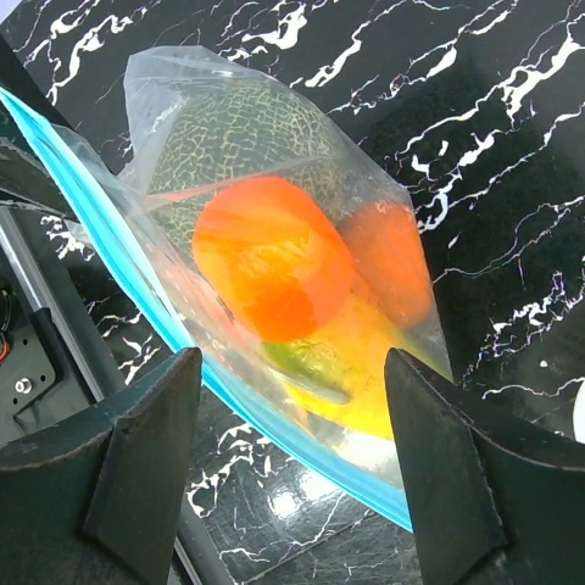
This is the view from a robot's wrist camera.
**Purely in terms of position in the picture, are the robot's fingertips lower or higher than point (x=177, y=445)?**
Higher.

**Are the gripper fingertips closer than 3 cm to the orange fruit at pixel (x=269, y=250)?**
No.

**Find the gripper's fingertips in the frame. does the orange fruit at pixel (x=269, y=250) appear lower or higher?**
Higher.

